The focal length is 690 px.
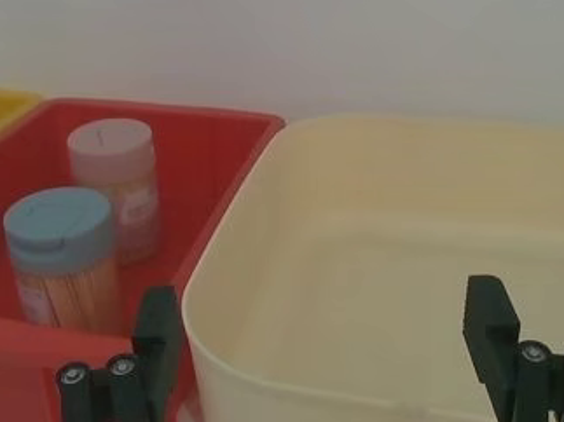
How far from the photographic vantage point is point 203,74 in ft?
1.764

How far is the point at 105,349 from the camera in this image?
10.73 inches

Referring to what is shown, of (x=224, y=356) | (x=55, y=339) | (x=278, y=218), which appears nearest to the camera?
(x=55, y=339)

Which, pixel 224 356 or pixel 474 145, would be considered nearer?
pixel 224 356

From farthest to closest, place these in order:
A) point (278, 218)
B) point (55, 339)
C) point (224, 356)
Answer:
point (278, 218), point (224, 356), point (55, 339)

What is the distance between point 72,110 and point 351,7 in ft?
0.708

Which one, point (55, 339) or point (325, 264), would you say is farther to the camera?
point (325, 264)

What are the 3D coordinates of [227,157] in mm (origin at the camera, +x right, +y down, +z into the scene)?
(-38, -38, 479)

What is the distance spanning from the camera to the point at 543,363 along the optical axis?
5.77 inches

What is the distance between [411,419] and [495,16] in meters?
0.336

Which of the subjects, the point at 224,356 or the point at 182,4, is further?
the point at 182,4

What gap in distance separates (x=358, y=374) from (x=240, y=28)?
27.9 centimetres

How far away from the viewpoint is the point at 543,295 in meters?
0.403

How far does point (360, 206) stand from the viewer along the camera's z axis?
1.537 feet

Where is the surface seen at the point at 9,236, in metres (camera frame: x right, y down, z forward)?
(-0.124, 0.011, 0.316)

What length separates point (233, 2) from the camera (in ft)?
1.656

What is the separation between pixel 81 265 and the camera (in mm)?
322

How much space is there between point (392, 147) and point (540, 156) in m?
0.093

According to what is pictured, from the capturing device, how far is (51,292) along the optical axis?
324 millimetres

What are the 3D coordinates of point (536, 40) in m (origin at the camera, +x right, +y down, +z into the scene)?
(0.174, -0.116, 0.456)

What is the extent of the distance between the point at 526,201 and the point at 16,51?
420mm

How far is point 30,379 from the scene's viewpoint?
29.0 centimetres

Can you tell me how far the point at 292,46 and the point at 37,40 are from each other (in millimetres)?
215
